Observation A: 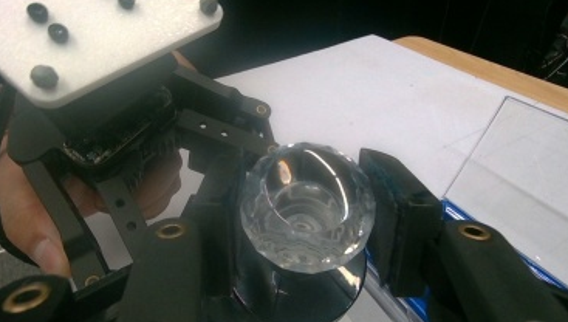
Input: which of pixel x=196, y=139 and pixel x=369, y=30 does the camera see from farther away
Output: Pixel x=369, y=30 is farther.
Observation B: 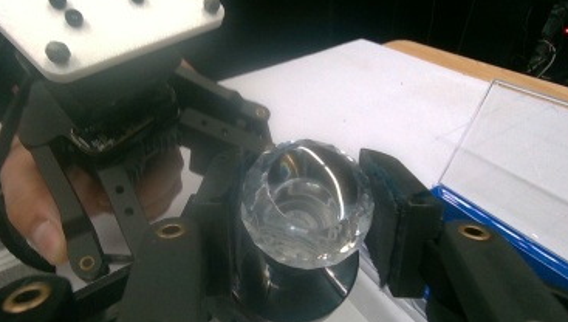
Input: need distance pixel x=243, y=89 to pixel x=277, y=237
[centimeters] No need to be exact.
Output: Roughly 40cm in a straight line.
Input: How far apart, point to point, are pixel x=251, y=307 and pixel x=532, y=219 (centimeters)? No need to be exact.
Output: ~25cm
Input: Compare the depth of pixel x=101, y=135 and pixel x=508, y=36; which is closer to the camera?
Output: Pixel x=101, y=135 is closer to the camera.
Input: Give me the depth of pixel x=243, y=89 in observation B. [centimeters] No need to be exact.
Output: Pixel x=243, y=89 in observation B sits about 46cm away.
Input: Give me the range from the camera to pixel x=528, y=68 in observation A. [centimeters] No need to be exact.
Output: 159cm from the camera.
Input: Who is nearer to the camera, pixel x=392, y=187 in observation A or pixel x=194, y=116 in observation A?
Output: It looks like pixel x=392, y=187 in observation A is nearer.
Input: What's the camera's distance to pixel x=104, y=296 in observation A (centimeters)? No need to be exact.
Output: Its depth is about 6cm.
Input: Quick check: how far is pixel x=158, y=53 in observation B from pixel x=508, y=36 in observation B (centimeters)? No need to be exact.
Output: 156cm or so.
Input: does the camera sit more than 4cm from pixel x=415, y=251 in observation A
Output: Yes.
